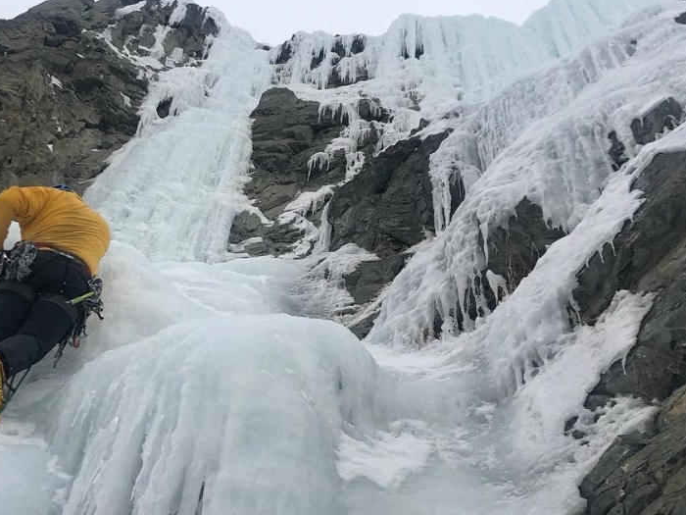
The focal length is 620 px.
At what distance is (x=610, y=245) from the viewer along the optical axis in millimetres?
5237

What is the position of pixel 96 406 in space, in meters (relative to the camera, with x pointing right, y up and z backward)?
(-1.43, -0.86, -3.51)

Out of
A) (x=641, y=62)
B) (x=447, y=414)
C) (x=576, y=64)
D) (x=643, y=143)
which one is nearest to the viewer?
(x=447, y=414)

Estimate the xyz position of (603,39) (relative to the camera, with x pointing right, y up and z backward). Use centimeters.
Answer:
(492, 413, -1228)

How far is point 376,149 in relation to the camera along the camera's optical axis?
21.6 meters

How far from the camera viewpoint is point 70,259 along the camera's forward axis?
4298 millimetres

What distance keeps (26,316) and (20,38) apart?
23.8m

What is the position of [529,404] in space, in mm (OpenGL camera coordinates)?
(1345, -1068, -4580)

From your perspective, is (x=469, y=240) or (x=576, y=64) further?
(x=576, y=64)

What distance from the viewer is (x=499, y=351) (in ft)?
17.7

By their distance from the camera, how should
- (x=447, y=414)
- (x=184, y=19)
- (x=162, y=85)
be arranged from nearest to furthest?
(x=447, y=414)
(x=162, y=85)
(x=184, y=19)

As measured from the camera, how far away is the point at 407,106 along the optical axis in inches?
966

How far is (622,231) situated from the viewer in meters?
5.29

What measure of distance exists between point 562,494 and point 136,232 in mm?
15706

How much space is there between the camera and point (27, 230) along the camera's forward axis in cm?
455

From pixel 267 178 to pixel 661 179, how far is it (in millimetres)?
17452

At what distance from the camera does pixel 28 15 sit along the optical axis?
27.1 m

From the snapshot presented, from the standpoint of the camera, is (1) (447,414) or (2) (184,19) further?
(2) (184,19)

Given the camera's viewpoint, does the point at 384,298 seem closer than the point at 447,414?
No

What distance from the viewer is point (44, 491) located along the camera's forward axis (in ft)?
10.0

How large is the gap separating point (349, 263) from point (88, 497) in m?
10.4

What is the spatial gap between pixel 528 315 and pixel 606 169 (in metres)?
3.57

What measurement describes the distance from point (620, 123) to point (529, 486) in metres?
5.99
